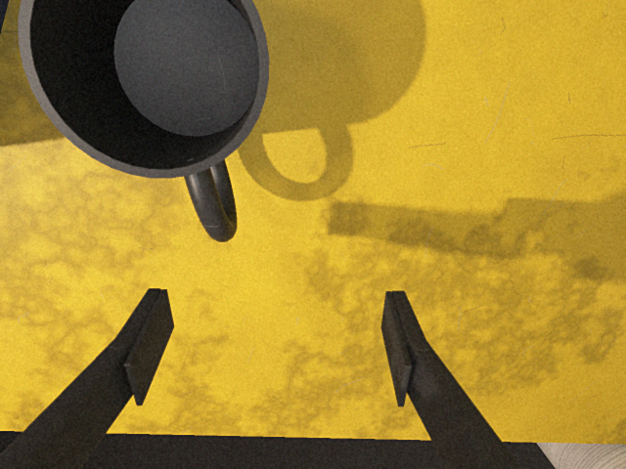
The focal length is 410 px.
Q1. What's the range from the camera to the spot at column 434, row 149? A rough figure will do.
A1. 22cm.

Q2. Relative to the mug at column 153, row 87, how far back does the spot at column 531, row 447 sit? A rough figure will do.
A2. 132cm.

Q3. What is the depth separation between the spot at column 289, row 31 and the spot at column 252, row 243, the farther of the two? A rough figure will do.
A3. 4cm.

